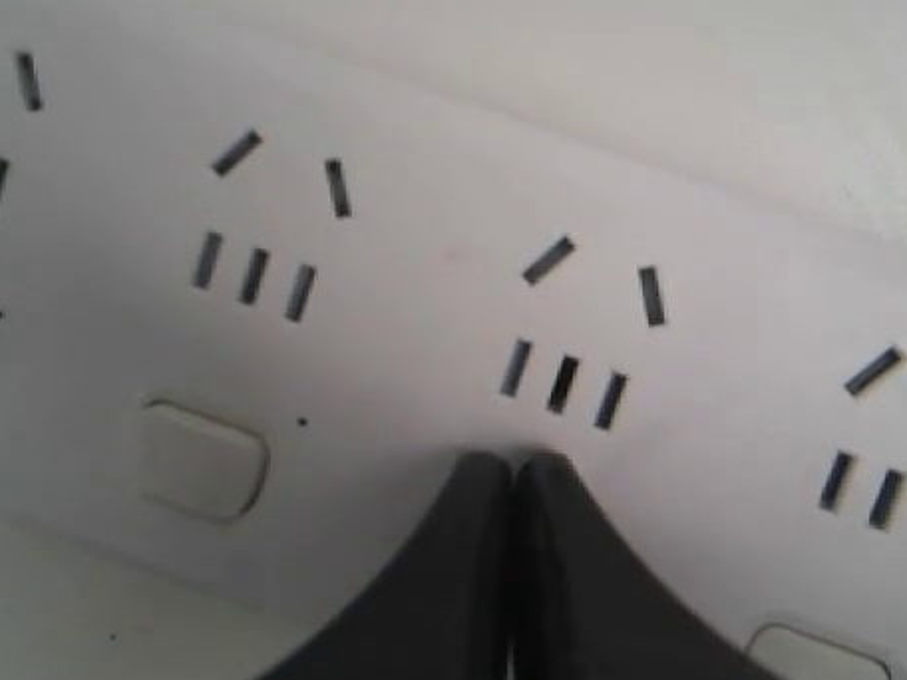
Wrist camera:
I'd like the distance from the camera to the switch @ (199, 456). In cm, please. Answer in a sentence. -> The camera sees the switch @ (199, 456) at a depth of 13.1 cm.
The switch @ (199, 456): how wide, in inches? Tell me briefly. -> The switch @ (199, 456) measures 0.7 in across.
